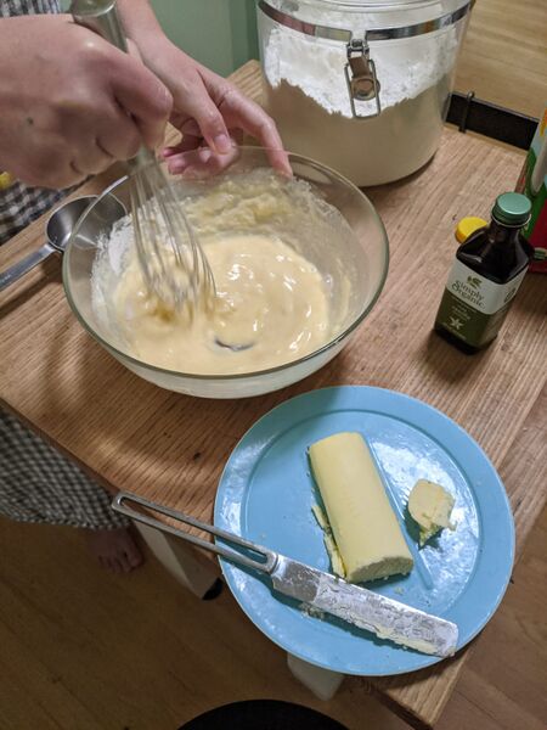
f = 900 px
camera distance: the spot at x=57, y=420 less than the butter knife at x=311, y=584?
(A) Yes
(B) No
(B)
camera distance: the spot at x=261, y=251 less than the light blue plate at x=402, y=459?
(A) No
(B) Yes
(A)
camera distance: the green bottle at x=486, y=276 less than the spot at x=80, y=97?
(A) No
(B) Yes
(A)
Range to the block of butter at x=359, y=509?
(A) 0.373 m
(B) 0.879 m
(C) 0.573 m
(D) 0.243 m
(C)
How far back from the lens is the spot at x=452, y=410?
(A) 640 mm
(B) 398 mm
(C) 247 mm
(A)
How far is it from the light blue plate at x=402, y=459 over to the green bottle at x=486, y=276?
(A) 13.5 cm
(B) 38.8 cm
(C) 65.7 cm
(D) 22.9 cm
(A)
